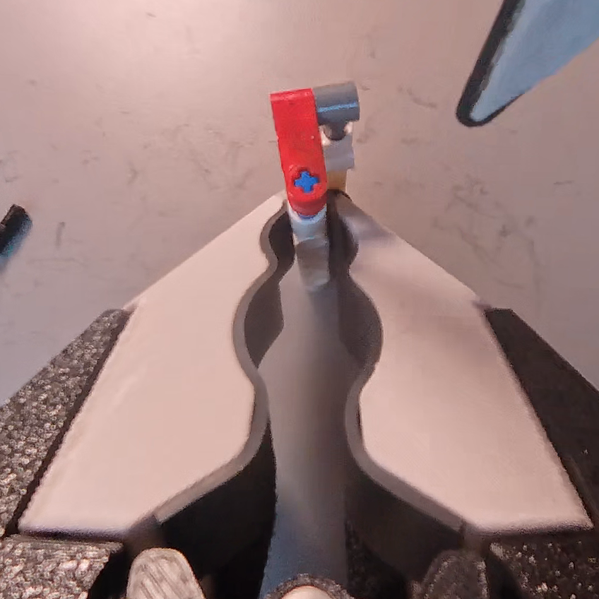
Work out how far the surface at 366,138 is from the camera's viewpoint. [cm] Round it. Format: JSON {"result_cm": 17}
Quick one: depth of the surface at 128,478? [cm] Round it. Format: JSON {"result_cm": 7}
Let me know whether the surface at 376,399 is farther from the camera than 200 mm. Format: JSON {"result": false}
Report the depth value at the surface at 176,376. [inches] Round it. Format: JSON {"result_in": 3}
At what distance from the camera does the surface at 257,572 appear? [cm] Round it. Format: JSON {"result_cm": 15}
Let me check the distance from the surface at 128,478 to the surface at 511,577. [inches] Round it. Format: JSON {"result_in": 2}
